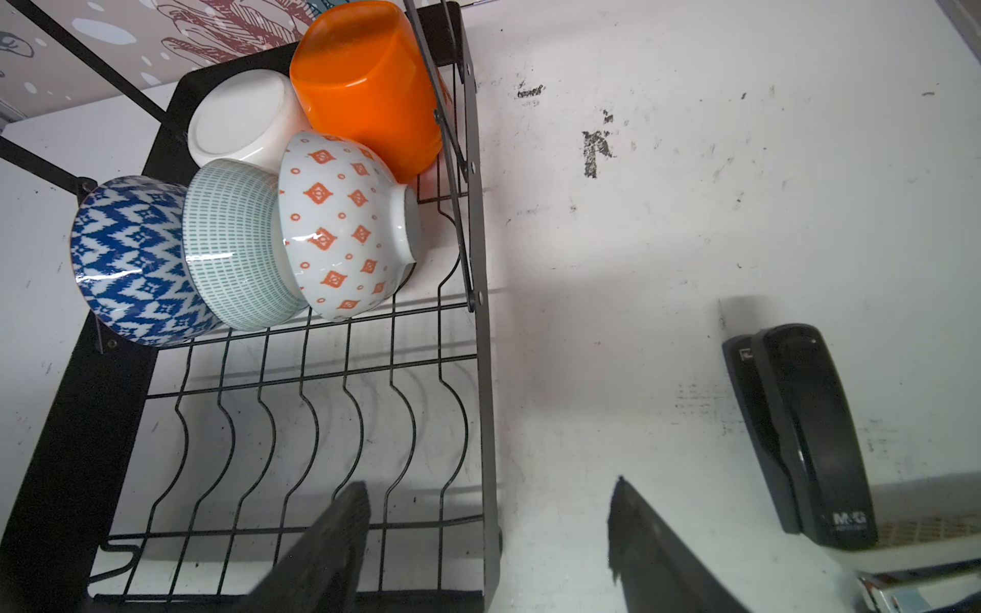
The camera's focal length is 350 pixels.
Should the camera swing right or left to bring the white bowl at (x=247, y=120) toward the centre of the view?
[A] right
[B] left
B
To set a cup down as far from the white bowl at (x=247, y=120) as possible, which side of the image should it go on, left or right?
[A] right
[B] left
A
